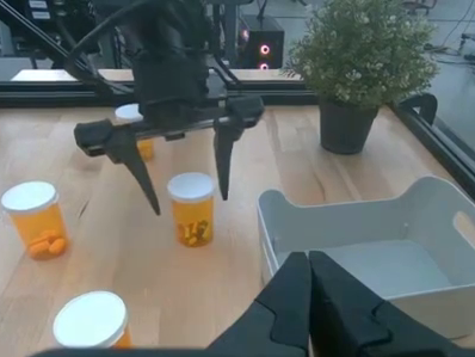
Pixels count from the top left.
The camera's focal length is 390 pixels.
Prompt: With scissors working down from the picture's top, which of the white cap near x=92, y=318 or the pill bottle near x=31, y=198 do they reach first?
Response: The pill bottle.

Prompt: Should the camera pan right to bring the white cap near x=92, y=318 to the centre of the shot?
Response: No.

